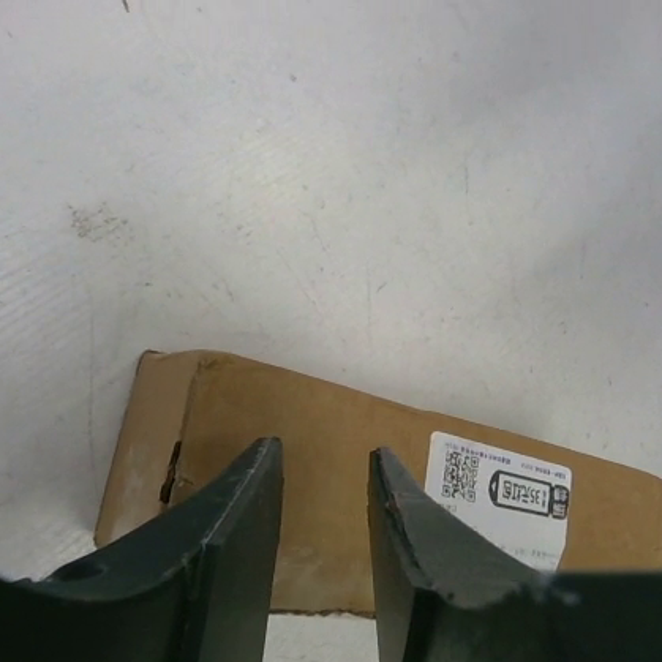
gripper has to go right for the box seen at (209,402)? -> No.
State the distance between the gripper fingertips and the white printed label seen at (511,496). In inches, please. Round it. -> 4 inches.
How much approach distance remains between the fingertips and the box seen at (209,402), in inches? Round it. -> 1 inch.
